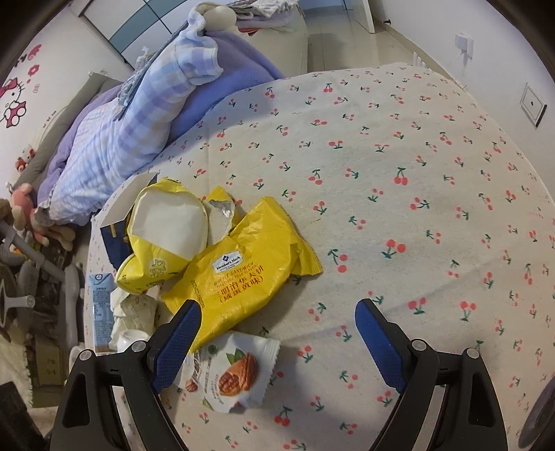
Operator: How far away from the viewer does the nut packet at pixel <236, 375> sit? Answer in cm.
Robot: 12.6 centimeters or so.
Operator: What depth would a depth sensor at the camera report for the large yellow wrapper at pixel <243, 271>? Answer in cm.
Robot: That's 15.7 centimeters.
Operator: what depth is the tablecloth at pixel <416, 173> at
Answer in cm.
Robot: It's roughly 15.2 centimeters from the lens.
